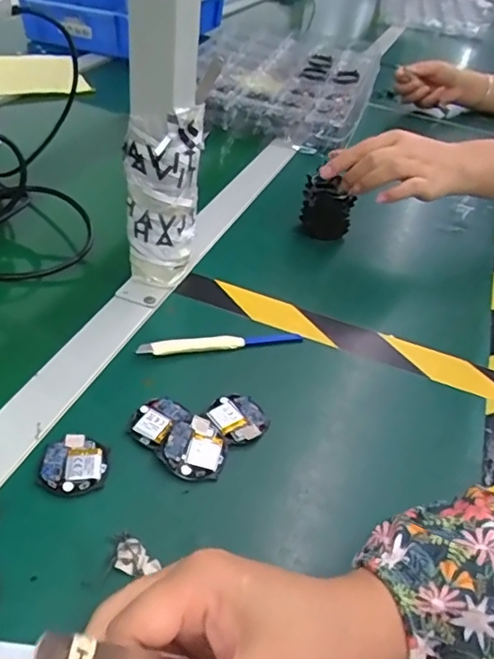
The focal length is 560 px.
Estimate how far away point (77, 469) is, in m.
0.355
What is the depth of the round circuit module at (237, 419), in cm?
39.9
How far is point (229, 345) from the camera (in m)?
0.450
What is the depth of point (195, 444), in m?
0.367
